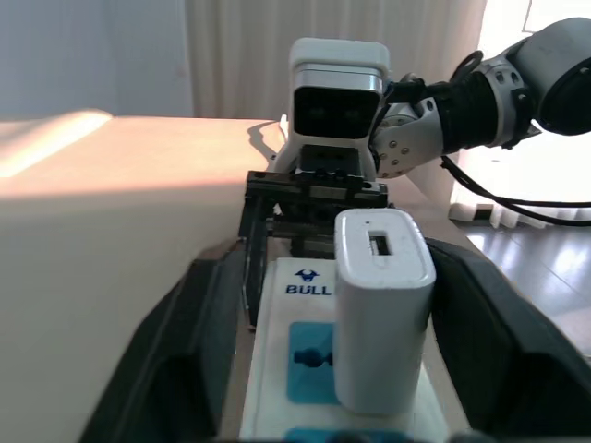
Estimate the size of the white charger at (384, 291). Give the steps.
Physical size ~ 5.5 cm
Opposite edges: (383, 414), (385, 209)
Apparent size = sqrt((385 - 383)**2 + (414 - 209)**2) = 205 px
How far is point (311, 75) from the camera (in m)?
0.17
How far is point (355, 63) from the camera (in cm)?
16.6
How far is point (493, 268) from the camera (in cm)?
7.9
